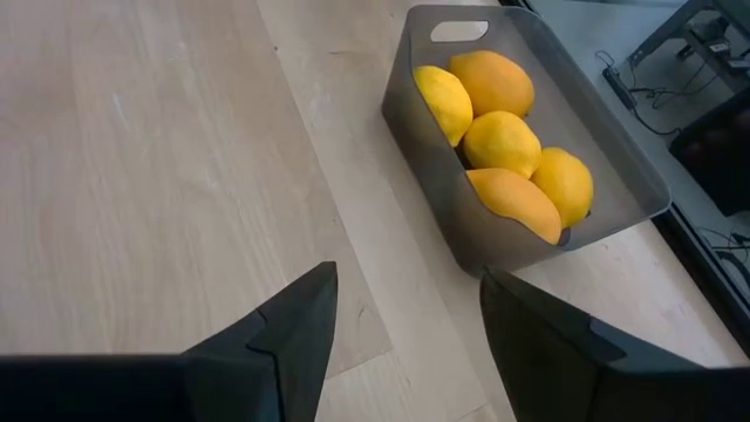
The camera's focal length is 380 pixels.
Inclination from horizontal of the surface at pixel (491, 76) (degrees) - 27 degrees
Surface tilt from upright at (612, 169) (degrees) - 7 degrees
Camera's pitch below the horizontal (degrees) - 57 degrees
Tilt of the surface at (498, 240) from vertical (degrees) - 7 degrees
